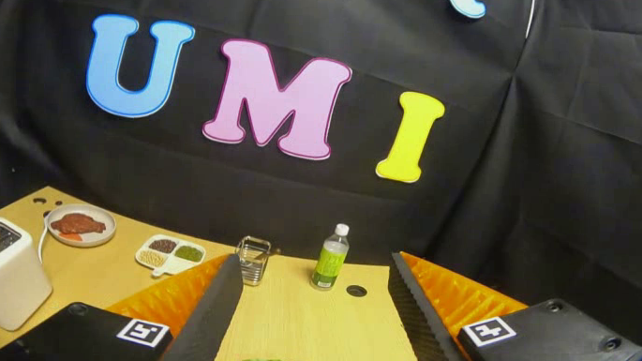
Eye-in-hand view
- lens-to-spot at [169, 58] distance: 679 millimetres.
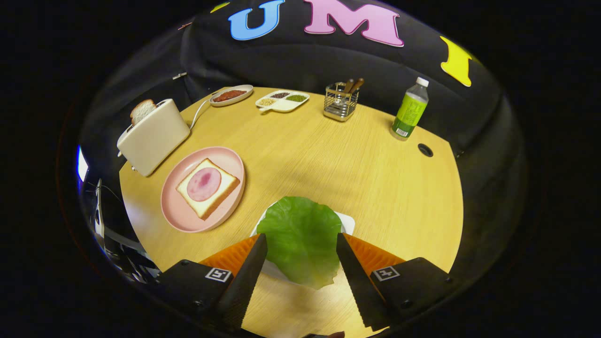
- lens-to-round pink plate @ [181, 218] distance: 205 millimetres.
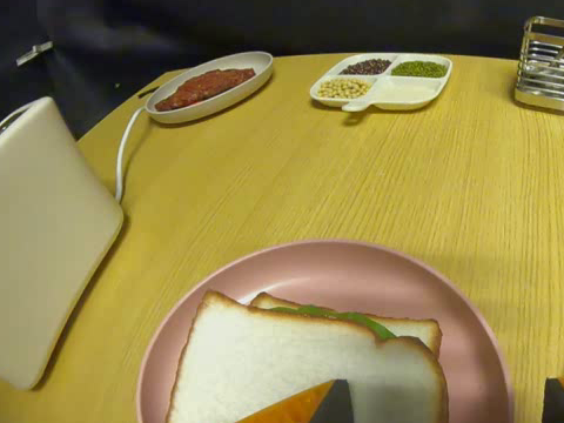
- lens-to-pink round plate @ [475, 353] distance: 162 millimetres.
